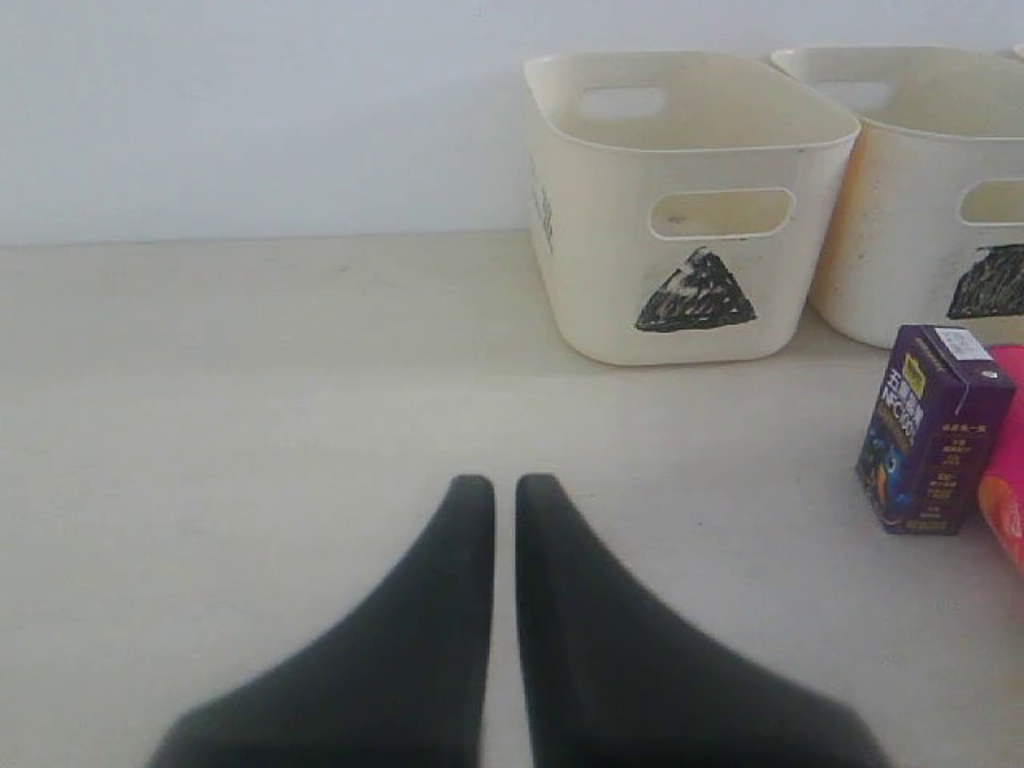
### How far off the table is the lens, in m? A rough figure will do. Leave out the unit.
0.28

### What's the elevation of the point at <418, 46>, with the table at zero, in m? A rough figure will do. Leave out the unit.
0.15

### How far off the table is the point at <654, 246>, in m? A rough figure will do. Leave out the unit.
0.09

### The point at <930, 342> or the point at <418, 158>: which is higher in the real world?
point at <930, 342>

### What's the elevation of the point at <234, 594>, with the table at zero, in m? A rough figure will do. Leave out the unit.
0.00

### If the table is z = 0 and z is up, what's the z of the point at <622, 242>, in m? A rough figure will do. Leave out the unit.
0.09

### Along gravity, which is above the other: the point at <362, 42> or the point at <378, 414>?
point at <362, 42>

